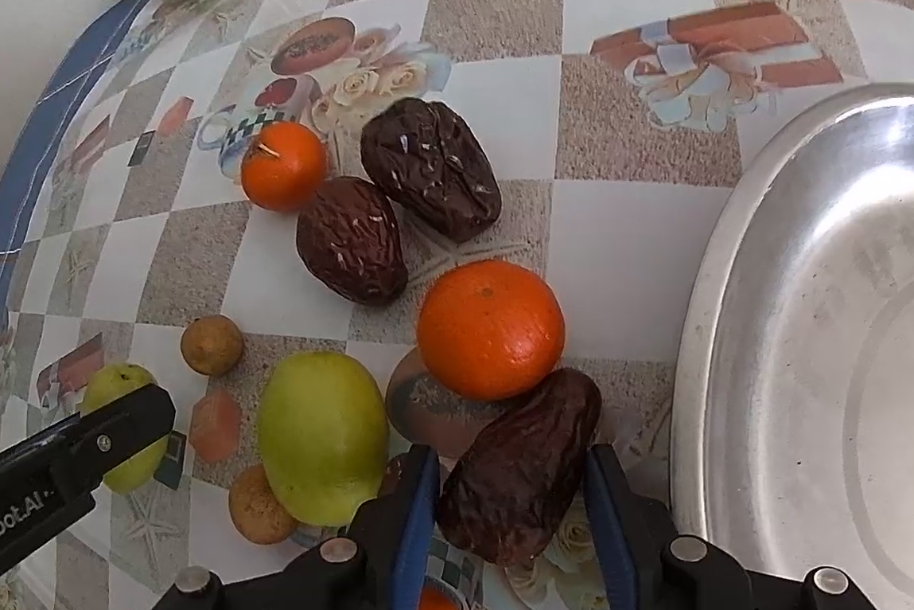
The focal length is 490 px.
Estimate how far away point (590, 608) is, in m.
0.12
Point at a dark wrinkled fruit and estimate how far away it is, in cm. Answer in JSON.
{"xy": [506, 499], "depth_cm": 11.0}
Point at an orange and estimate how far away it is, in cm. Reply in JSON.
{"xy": [492, 326], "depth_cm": 12.2}
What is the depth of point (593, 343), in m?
0.15
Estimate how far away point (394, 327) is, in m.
0.16
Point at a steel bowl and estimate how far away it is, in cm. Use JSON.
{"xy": [912, 398], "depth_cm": 11.7}
